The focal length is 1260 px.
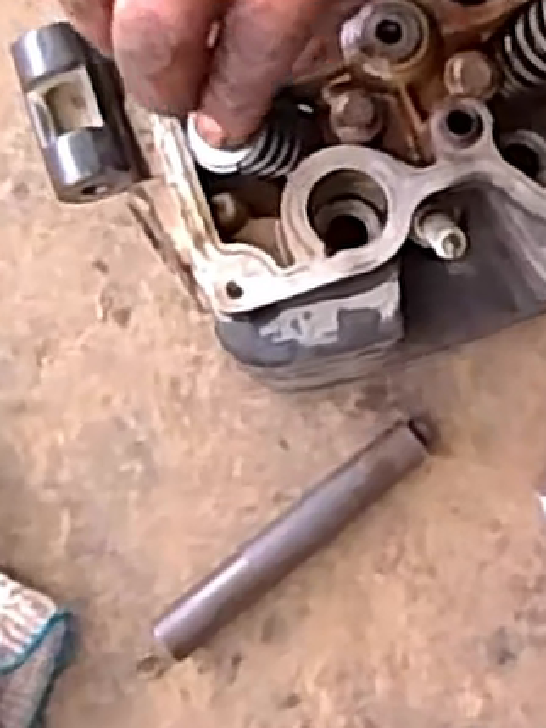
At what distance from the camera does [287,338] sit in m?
0.377

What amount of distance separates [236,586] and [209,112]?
0.162 m

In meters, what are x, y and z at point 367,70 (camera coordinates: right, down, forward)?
(0.029, -0.089, 0.376)

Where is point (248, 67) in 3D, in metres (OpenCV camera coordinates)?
(-0.006, -0.078, 0.325)

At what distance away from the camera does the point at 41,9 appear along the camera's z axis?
1.540 ft

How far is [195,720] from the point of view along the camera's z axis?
0.433 m

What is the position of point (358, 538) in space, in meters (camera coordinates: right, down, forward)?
(0.030, 0.060, 0.439)

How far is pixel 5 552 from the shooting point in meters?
0.445

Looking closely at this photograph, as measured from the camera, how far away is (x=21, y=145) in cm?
46.3

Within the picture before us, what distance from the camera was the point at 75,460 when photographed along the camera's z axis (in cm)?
44.6

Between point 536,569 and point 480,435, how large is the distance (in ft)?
0.163

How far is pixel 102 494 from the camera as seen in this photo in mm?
445

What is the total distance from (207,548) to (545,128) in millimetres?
184

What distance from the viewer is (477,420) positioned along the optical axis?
1.452 ft

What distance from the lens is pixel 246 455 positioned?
0.444m
